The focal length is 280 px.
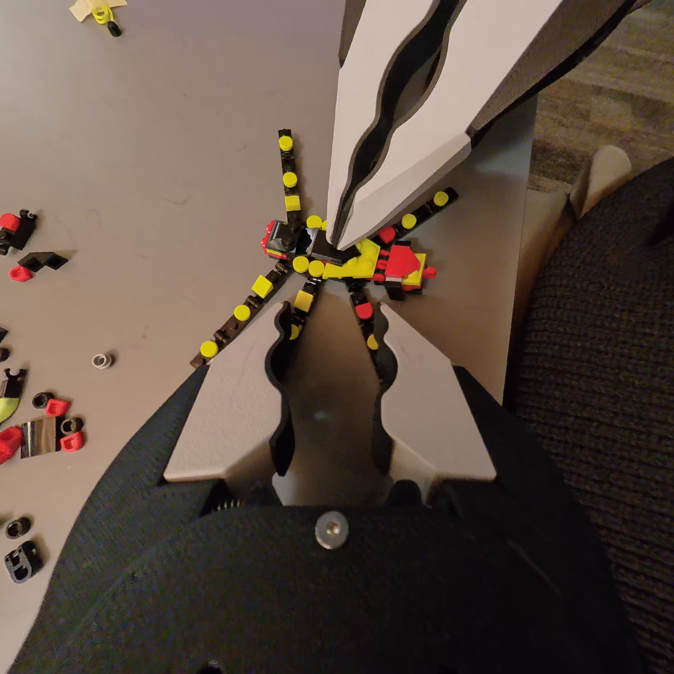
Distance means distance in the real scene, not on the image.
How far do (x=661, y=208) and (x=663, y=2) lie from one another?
7.439 ft

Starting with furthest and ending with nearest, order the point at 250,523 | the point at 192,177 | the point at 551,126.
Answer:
the point at 551,126, the point at 192,177, the point at 250,523

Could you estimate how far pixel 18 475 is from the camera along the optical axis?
13.1 cm

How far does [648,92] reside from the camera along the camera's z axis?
1.160 m

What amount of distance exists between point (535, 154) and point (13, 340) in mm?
1469

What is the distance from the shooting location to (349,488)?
0.449 ft

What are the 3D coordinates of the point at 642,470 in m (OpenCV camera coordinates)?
(0.121, 0.053, 0.112)

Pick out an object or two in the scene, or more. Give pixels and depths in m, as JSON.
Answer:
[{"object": "black tile", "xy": [330, 251], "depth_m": 0.140}, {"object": "dark knit sleeve", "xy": [601, 364], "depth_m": 0.128}]

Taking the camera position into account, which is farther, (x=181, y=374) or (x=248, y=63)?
(x=248, y=63)

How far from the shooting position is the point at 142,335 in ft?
0.487

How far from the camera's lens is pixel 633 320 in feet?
0.423

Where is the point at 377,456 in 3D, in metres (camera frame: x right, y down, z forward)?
(0.012, 0.034, 0.081)

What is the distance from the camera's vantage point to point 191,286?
0.155m

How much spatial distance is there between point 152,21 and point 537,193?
31.8 cm

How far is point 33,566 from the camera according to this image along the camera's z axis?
122mm

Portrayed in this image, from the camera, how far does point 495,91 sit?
89 millimetres

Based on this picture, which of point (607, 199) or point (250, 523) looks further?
point (607, 199)

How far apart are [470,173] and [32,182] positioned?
10.30 inches
